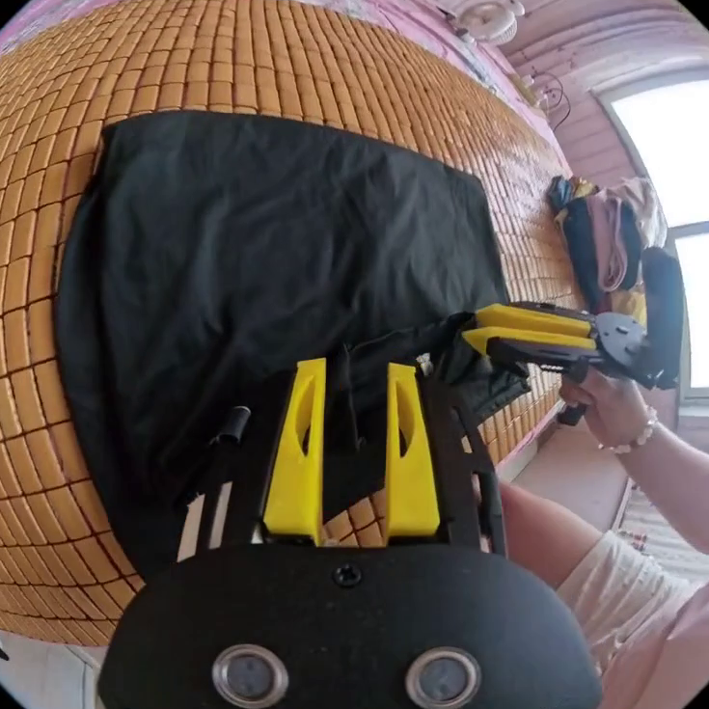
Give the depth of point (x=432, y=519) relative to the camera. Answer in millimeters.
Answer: 60 mm
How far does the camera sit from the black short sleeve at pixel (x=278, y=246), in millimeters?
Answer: 204 mm
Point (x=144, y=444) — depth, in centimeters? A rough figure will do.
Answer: 14 cm
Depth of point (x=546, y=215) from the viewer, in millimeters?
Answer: 560 mm
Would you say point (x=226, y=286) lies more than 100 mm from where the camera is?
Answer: Yes
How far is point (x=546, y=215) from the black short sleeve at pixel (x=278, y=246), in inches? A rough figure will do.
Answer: 29 in
